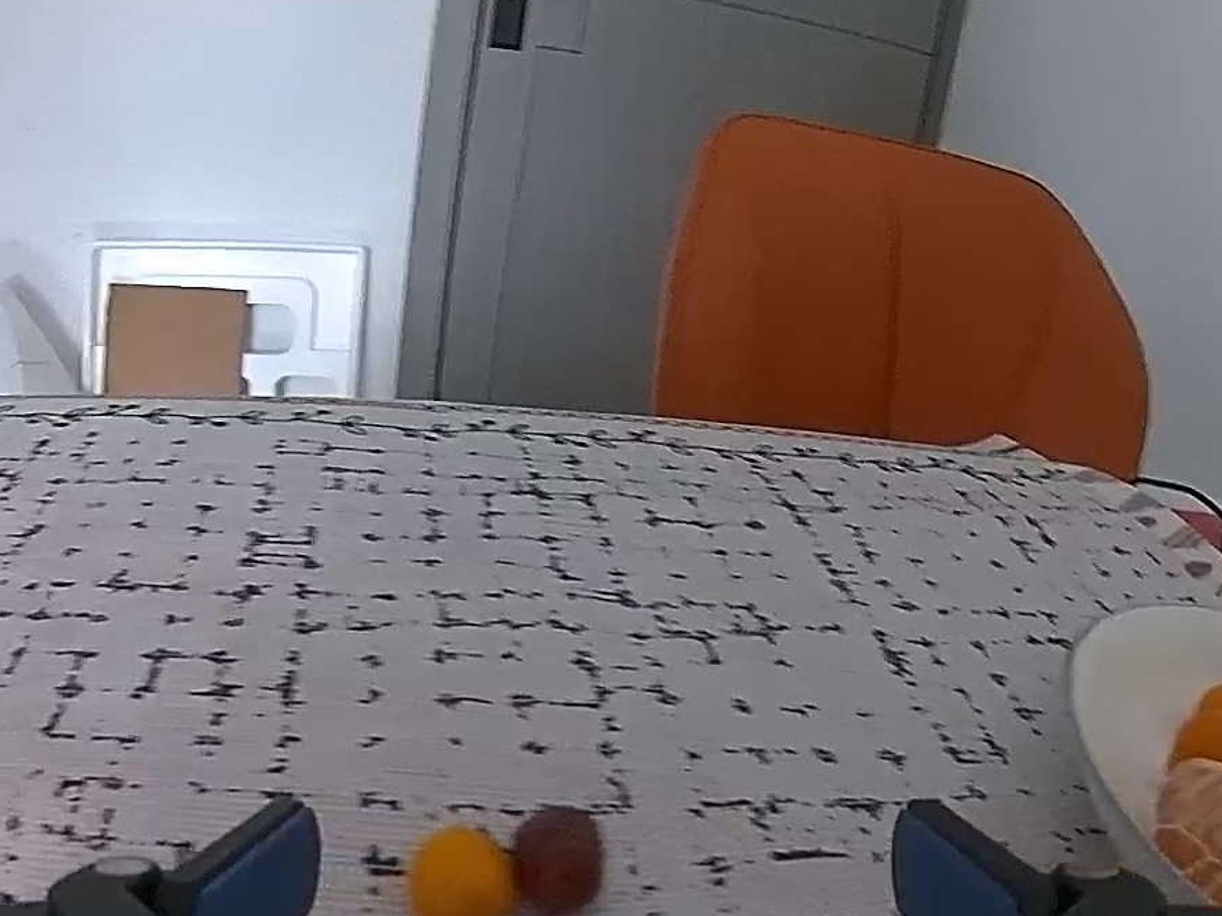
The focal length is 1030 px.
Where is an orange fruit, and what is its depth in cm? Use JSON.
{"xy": [456, 878], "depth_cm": 21.3}
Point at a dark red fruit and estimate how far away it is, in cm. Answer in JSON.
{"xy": [555, 846], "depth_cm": 22.2}
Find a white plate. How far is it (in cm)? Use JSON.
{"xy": [1143, 668], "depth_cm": 31.4}
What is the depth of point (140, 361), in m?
1.503
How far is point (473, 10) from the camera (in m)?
1.389
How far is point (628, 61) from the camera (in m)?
1.481
